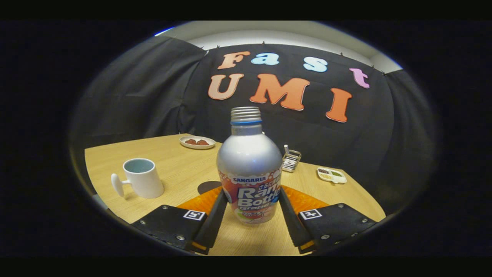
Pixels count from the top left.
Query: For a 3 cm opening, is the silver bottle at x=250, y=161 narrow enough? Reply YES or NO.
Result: NO
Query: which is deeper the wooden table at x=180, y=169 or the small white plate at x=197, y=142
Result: the small white plate
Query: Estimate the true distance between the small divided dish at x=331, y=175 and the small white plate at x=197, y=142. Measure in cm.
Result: 77.6 cm
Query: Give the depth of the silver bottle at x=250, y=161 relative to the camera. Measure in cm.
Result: 9.6 cm
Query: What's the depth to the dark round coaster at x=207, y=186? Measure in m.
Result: 0.329 m
